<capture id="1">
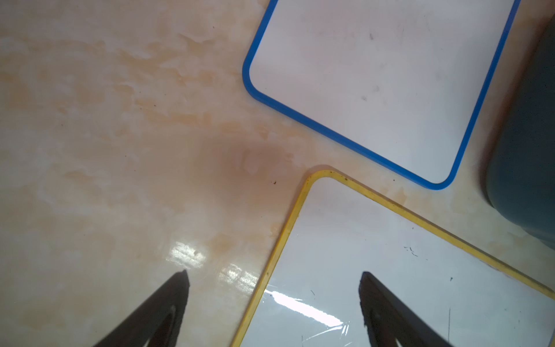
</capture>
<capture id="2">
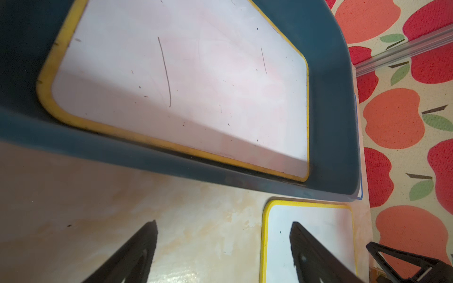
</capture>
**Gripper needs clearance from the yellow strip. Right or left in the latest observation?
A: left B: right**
B

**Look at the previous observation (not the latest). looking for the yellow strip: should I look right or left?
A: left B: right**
B

